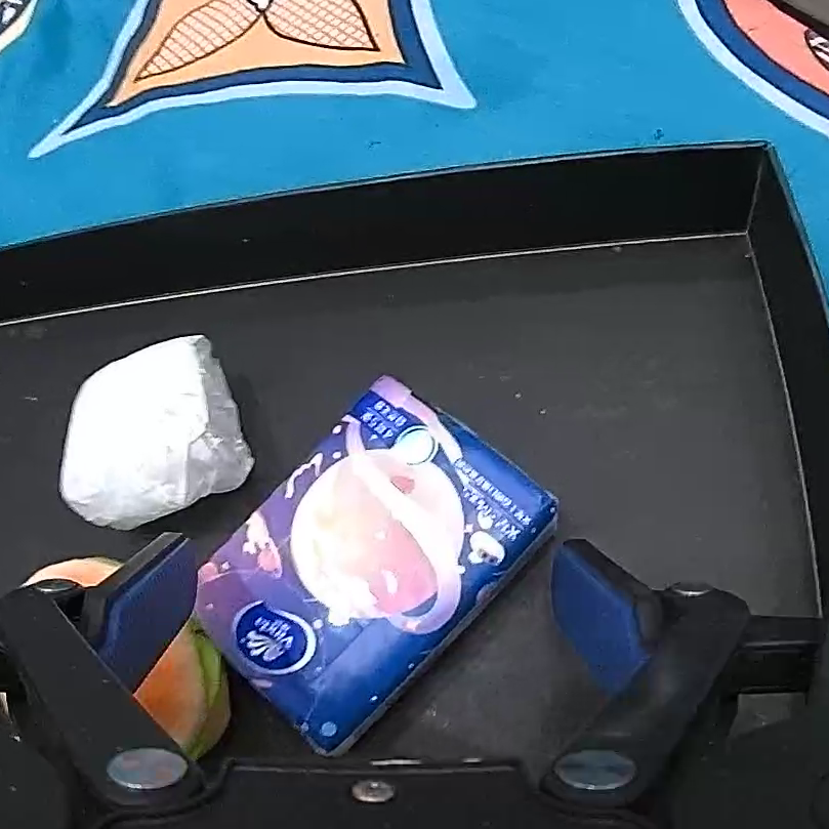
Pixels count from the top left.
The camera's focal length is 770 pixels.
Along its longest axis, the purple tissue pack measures 7.1 centimetres.
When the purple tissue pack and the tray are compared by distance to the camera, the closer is the purple tissue pack.
